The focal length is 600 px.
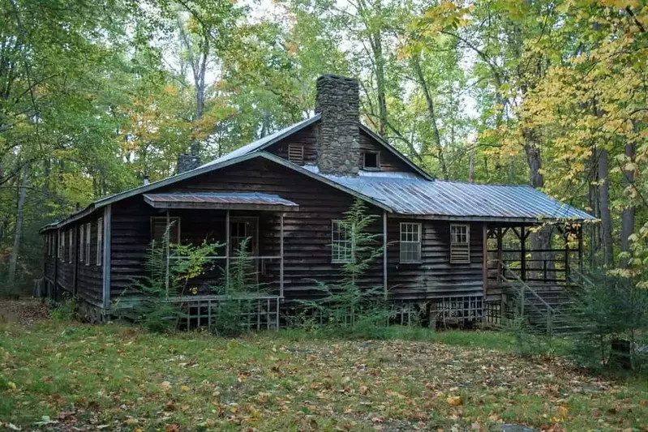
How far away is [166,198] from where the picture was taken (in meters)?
15.0

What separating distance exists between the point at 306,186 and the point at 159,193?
4403 mm

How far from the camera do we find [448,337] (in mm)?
15961

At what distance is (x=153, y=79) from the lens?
1441cm

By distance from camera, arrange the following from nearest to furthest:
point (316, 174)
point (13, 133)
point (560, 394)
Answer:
1. point (560, 394)
2. point (316, 174)
3. point (13, 133)

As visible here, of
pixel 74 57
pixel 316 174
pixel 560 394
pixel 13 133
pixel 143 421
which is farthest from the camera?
pixel 13 133

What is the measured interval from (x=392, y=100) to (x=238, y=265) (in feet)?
101

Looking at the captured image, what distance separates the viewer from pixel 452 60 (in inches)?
1272

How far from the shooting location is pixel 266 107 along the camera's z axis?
4150cm

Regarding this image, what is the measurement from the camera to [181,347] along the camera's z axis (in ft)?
38.8

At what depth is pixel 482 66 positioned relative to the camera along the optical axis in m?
29.6

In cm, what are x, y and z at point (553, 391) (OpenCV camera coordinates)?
(357, 272, 934)

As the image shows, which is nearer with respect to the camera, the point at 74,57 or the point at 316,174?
the point at 74,57

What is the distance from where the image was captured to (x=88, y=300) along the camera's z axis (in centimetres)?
1806

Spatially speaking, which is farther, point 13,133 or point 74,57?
point 13,133

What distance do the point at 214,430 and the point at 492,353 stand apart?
8405 mm

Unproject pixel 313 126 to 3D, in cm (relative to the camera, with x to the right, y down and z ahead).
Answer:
(-38, -326, 2177)

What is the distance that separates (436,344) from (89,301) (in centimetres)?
1030

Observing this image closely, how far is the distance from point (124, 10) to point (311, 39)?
77.9ft

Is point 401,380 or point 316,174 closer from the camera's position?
point 401,380

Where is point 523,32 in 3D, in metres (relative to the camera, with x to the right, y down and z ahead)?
(7.95, -7.34, 23.94)

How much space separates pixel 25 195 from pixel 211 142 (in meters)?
13.1

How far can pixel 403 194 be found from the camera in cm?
2106
